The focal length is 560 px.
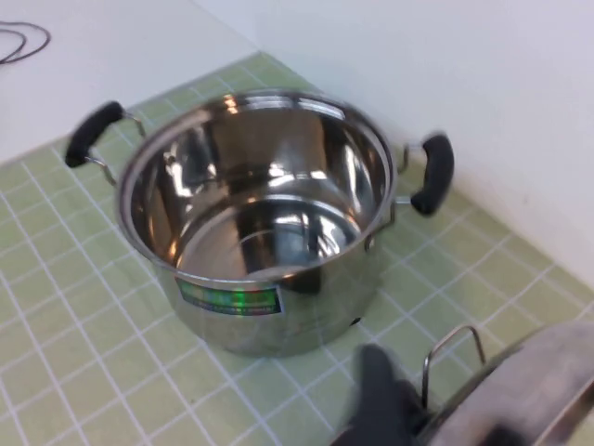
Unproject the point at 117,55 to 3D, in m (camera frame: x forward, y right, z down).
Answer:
(0.826, -0.259, -0.262)

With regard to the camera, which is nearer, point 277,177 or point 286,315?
point 286,315

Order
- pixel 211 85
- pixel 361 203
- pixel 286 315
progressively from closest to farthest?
pixel 286 315, pixel 361 203, pixel 211 85

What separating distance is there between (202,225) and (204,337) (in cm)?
13.0

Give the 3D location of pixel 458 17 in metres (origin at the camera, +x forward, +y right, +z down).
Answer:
(0.527, 0.151, -0.202)

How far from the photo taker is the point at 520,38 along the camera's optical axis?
1.565 feet

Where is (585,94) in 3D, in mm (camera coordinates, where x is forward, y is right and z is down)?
(449, 229, -111)

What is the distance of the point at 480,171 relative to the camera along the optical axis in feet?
1.927

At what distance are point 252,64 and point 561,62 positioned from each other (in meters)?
0.449

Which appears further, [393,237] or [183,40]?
[183,40]

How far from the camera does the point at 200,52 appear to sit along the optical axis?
821 millimetres

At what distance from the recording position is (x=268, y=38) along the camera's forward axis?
84.2cm

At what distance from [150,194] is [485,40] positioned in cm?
33.0

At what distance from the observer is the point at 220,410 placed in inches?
18.49

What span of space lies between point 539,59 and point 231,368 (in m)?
0.369

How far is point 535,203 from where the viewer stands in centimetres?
54.3

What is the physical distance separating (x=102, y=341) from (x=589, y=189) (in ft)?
1.470

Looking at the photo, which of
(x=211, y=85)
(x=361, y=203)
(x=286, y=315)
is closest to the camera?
(x=286, y=315)

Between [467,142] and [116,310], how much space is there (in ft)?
1.277

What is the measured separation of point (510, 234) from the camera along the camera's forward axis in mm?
576

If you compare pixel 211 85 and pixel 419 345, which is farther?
pixel 211 85

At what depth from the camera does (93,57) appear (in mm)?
826

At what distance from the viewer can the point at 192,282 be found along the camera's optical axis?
413 millimetres
